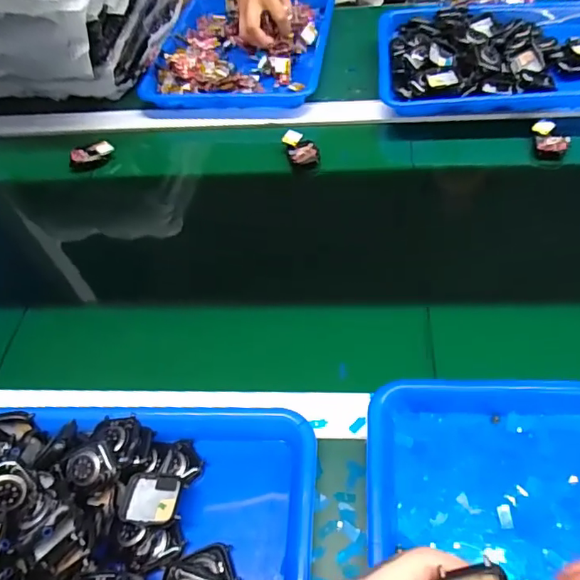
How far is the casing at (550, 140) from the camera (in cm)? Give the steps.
Edge pixels: (551, 120), (551, 161)
Real size ≈ 5.0 cm
Apparent size = 161 - 120 = 41 px
Focal length ≈ 490 px
Depth = focal length * real size / apparent size = 490 * 5.0 / 41 = 59.8 cm
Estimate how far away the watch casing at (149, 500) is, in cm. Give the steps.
Edge pixels: (118, 499), (178, 499)
Real size ≈ 4.4 cm
Apparent size = 178 - 118 = 60 px
Depth = focal length * real size / apparent size = 490 * 4.4 / 60 = 35.9 cm
